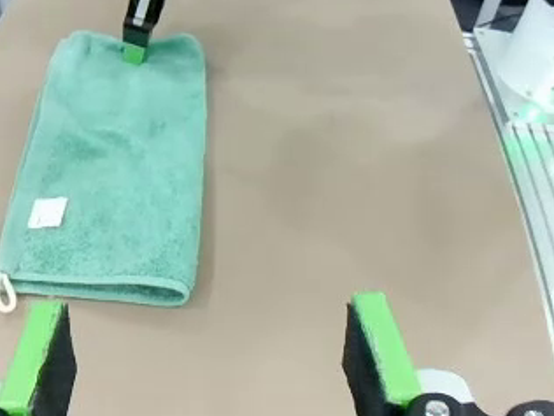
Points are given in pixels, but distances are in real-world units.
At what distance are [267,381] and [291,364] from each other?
0.081 ft

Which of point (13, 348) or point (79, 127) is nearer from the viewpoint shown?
point (13, 348)

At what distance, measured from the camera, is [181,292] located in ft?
1.62

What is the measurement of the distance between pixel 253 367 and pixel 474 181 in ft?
1.02

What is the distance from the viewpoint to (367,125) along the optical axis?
2.204ft

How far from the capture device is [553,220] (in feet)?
2.70

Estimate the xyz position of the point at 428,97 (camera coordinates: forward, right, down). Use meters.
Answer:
(0.718, 0.177, -0.125)

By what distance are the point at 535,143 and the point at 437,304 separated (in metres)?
0.49

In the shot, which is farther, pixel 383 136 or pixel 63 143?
pixel 383 136

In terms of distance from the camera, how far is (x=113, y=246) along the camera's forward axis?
52.7cm

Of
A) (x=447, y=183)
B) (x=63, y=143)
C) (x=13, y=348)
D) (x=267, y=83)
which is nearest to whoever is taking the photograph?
(x=13, y=348)

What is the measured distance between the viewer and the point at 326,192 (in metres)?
0.60

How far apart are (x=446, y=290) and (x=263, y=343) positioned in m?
0.17

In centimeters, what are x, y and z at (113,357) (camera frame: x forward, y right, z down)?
(46.4, -12.2, 11.5)

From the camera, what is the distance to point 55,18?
2.362 feet

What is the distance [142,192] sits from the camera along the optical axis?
568 millimetres

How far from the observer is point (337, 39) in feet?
2.50

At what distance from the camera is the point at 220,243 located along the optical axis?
54.8cm

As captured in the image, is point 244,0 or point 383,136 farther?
point 244,0

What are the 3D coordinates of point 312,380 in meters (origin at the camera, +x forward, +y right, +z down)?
(0.479, 0.029, 0.132)

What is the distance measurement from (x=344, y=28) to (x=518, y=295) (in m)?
0.41

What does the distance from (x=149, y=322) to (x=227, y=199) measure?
14.3 centimetres

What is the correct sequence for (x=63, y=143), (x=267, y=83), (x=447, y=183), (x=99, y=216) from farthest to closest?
1. (x=267, y=83)
2. (x=447, y=183)
3. (x=63, y=143)
4. (x=99, y=216)
